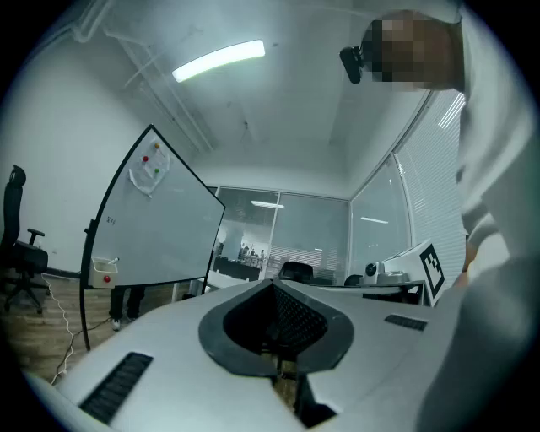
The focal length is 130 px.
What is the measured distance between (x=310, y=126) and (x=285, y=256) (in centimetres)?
245.9

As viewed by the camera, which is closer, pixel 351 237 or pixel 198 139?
pixel 351 237

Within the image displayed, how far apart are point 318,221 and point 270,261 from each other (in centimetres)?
102.1

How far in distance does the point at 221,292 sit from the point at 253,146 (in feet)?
10.383

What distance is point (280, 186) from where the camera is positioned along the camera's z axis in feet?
7.582

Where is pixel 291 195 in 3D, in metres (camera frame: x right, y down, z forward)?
(0.391, -0.391, 2.239)

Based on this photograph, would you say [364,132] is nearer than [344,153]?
Yes

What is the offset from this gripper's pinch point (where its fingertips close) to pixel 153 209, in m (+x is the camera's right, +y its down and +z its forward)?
(-0.722, -0.099, 0.517)

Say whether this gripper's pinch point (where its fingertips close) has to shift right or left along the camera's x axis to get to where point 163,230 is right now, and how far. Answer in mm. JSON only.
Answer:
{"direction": "left", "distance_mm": 733}

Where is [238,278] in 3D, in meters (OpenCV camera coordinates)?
(-0.513, 1.015, 1.935)

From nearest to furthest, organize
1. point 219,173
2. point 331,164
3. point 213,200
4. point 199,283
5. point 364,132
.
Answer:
point 213,200, point 364,132, point 199,283, point 331,164, point 219,173

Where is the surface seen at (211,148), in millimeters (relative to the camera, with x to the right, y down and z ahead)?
(-1486, -1765, 2850)

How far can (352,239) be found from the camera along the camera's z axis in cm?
181.8

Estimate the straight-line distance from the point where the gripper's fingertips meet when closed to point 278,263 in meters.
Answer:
1.936

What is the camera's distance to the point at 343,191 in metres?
2.128

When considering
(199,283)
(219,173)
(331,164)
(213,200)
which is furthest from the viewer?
(219,173)

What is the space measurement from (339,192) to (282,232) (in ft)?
4.204

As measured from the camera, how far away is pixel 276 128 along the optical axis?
7.606 ft

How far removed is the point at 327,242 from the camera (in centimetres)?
191.9

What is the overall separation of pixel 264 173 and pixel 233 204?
2.851ft

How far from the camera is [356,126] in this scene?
1.731 meters

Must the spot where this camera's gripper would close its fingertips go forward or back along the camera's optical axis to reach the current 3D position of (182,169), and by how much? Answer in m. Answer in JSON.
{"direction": "forward", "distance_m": 0.688}

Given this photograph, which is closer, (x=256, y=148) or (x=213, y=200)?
(x=213, y=200)

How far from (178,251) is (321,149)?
2.985 meters

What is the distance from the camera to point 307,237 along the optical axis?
198.6 cm

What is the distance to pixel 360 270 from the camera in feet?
4.745

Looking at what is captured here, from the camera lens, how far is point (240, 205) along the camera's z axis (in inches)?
90.79
